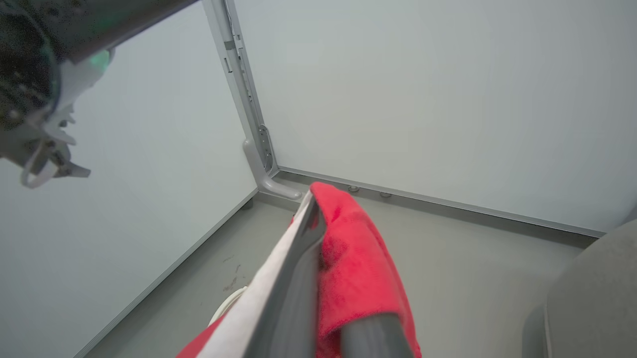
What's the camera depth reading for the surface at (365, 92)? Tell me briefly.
Somewhere near 595 millimetres.
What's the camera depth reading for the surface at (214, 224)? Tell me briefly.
Somewhere near 676 millimetres.
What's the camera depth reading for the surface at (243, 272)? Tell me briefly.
Somewhere near 648 millimetres.
